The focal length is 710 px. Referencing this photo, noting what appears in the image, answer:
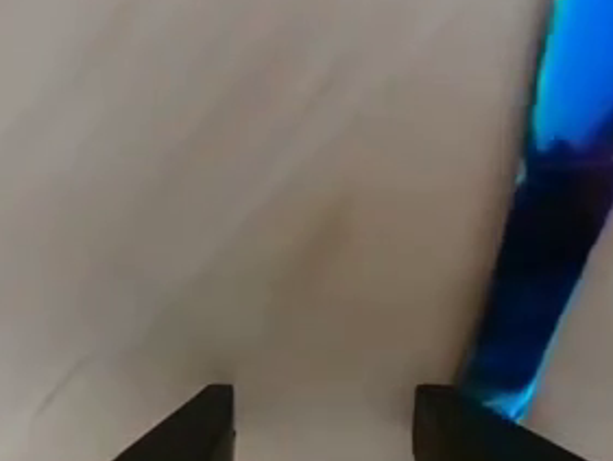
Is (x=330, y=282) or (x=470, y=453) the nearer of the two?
(x=470, y=453)

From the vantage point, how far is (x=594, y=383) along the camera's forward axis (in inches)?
4.38

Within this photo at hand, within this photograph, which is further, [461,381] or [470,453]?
[461,381]

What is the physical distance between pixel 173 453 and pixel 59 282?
0.036 meters

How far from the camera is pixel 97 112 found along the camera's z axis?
0.312 ft

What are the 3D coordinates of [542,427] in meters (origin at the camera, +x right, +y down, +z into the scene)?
(0.037, 0.031, 0.113)

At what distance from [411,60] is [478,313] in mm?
38

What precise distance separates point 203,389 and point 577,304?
0.187 ft

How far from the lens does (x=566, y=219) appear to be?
0.342 feet

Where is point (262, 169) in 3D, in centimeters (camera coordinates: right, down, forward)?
(-0.6, -0.8, 9.9)

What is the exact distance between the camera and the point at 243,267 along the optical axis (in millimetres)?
102

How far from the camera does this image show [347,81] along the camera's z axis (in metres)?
0.097

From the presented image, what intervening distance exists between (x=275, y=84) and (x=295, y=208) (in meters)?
0.017

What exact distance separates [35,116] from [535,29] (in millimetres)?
67

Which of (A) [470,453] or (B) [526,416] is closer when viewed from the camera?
(A) [470,453]

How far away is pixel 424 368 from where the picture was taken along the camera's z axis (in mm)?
108

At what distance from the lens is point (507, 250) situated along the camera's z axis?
0.105 meters

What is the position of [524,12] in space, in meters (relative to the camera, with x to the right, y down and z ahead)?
(0.028, -0.028, 0.097)

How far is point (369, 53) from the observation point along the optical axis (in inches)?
3.79

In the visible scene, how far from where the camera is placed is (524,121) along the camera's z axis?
0.100 m
